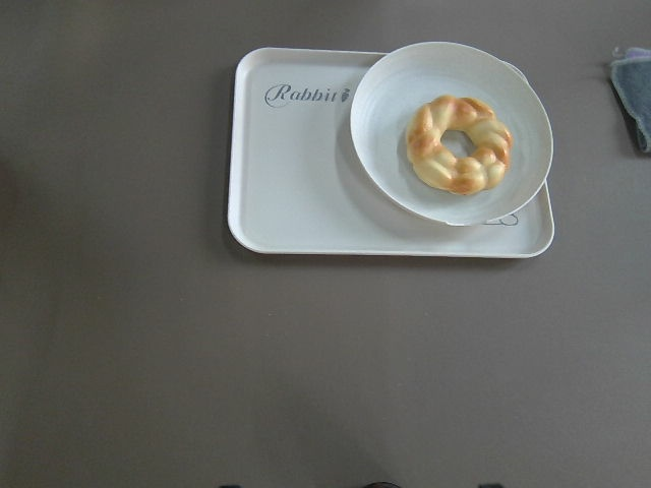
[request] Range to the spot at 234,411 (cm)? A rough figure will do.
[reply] 38 cm
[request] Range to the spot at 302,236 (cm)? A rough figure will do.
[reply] 43 cm
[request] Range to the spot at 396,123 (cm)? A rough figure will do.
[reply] 48 cm
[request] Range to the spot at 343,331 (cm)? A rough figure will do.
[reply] 41 cm
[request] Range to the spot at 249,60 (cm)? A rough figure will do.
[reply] 49 cm
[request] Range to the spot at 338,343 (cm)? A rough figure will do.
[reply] 41 cm
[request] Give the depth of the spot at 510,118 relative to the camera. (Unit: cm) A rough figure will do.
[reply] 49 cm
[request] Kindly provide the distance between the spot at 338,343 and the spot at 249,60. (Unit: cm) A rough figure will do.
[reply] 30 cm
